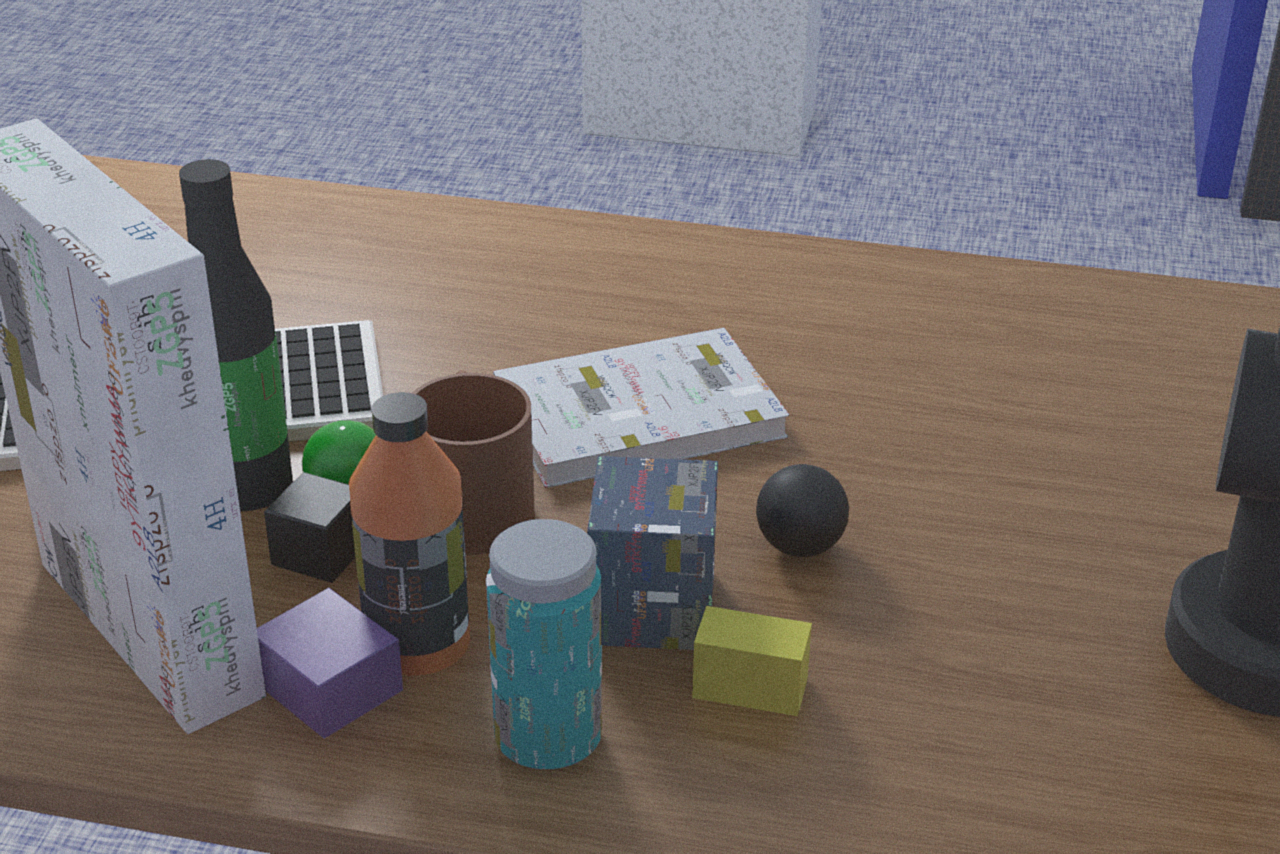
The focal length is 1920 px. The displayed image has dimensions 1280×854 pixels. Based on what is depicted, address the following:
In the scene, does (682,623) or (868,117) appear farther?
(868,117)

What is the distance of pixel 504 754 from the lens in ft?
3.458

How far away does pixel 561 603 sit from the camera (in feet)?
3.233

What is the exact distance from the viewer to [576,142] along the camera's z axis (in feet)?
12.059

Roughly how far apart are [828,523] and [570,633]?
240 mm

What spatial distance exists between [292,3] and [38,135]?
10.871 ft

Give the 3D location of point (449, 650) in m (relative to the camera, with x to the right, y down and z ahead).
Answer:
(-0.111, 0.130, 1.115)

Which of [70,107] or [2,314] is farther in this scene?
[70,107]

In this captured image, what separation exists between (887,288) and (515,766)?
579 mm

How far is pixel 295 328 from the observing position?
140.1 cm

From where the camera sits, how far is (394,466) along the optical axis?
1.046 m

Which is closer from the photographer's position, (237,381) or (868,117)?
(237,381)

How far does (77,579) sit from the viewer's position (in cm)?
114.1

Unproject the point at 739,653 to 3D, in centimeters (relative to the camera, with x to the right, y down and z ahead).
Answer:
(5.6, 12.7, 107.3)

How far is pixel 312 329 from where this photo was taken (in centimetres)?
139.4

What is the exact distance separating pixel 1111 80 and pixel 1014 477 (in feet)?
9.314

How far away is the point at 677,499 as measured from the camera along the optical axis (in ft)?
3.647
